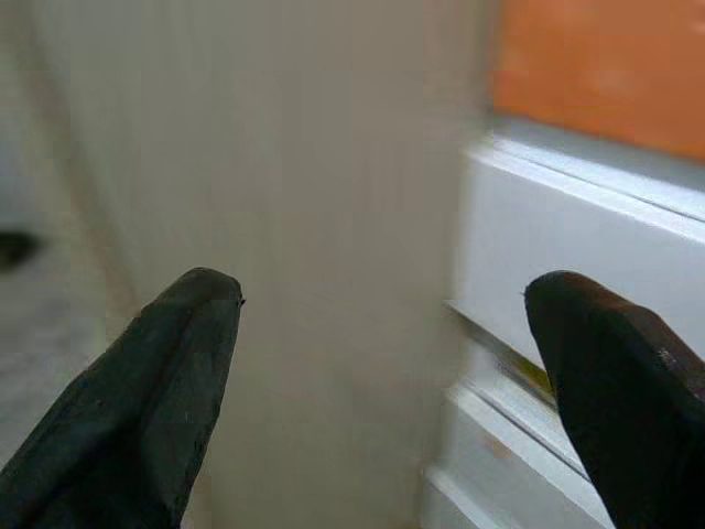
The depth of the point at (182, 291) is 3 in.
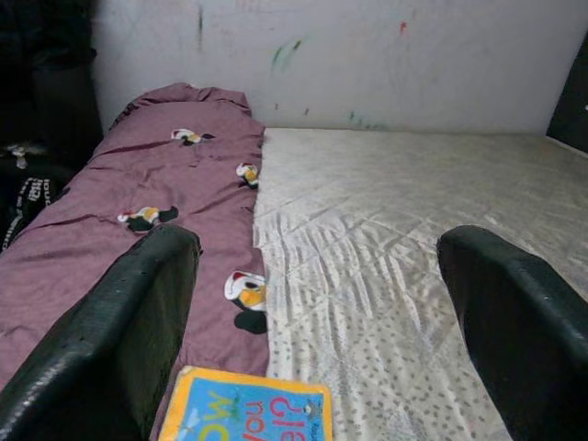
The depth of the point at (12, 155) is 41 in.
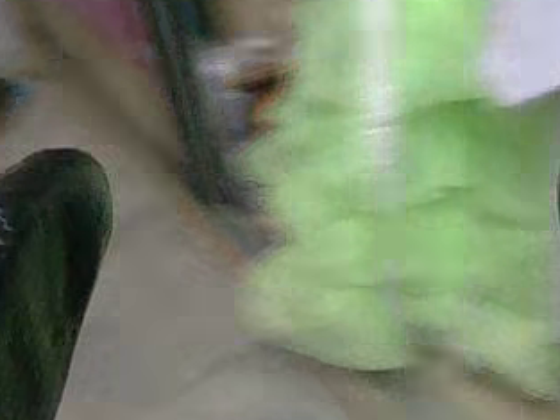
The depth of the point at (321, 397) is 38 in.
